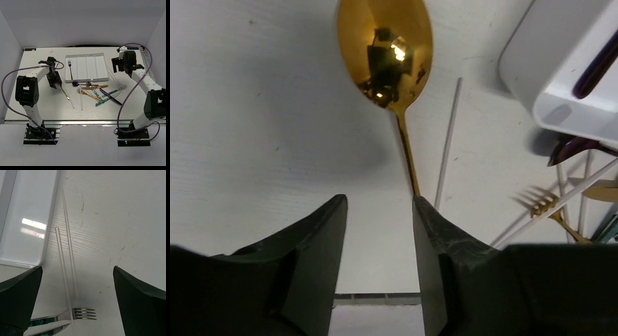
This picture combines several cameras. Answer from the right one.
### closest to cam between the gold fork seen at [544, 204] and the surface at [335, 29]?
surface at [335, 29]

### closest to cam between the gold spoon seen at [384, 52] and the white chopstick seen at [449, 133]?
gold spoon

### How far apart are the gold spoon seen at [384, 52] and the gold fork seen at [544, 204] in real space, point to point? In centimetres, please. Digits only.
21.5

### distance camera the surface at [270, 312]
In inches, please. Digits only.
2.5

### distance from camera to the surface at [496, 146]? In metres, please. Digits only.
0.187

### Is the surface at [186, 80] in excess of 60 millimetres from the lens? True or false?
True.

